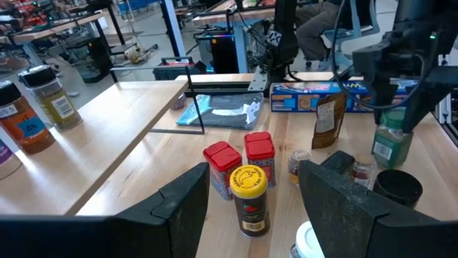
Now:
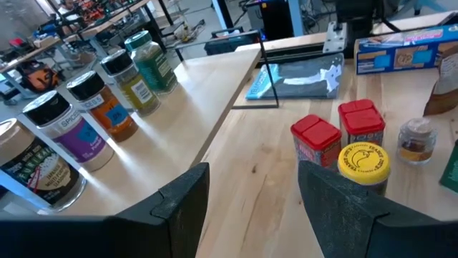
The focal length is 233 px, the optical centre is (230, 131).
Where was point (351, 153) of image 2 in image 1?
[239, 173]
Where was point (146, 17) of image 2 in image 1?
[95, 32]
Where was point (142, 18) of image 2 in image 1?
[91, 32]
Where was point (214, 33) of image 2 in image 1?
[164, 59]
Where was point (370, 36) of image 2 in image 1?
[283, 81]
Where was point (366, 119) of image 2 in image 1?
[262, 147]
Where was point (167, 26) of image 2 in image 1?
[117, 45]
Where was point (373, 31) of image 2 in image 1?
[287, 78]
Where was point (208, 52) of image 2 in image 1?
[156, 76]
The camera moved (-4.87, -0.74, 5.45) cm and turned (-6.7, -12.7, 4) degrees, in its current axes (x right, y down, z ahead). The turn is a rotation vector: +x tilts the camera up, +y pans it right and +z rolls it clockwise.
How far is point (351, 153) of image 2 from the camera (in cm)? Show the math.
In image 1: (239, 173)
Lens distortion: small
Corrected for the turn = (239, 173) rotated by (6.7, 12.7, -4) degrees = (294, 144)
Shift in x = 294 - 351 = -57 px
Pixels from centre = 294 - 230 = 64 px
Depth = (focal length * move right - pixels from centre * move ahead) / shift = (233 * (-4.87) - 64 * 5.45) / (-57) = (-1134.71 - 348.8) / (-57) = -1483.51 / (-57) = 26.0 cm
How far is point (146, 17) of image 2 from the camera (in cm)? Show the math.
In image 1: (95, 32)
Lens distortion: small
Corrected for the turn = (95, 32) rotated by (6.7, 12.7, -4) degrees = (145, 18)
Shift in x = 145 - 146 = -1 px, too small to triangulate
Estimated depth ≈ 391.3 cm
